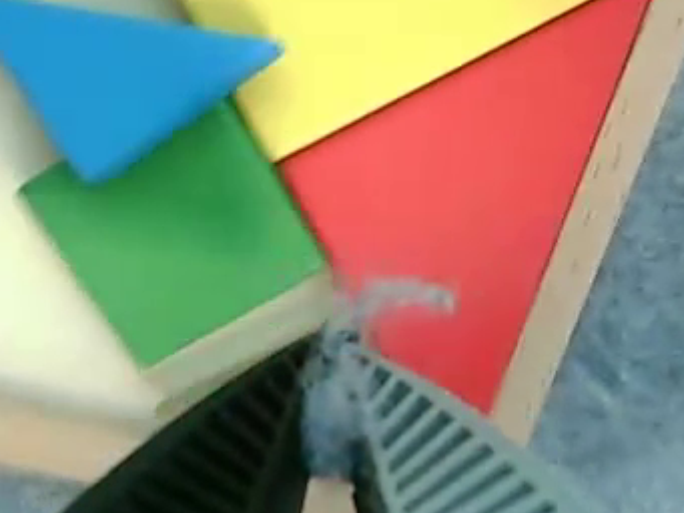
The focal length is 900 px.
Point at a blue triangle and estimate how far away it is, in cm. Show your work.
Pixel: (107, 77)
Opposite edges: (91, 180), (119, 12)
Span in the image = √((119 − 91)² + (180 − 12)²) = 170 px
Actual span ≈ 2.5 cm
Depth = focal length × actual span ÷ span in the image = 900 × 2.5 ÷ 170 = 13.2 cm
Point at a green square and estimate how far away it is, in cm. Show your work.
Pixel: (175, 237)
Opposite edges: (76, 282), (273, 169)
Span in the image = √((273 − 76)² + (282 − 169)²) = 227 px
Actual span ≈ 3.6 cm
Depth = focal length × actual span ÷ span in the image = 900 × 3.6 ÷ 227 = 14.3 cm
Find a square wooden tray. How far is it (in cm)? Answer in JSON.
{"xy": [620, 147], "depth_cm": 15.4}
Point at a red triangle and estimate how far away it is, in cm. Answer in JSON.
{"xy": [476, 229], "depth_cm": 15.3}
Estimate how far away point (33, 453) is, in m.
0.151
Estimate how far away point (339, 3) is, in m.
0.140
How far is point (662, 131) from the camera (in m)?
0.163
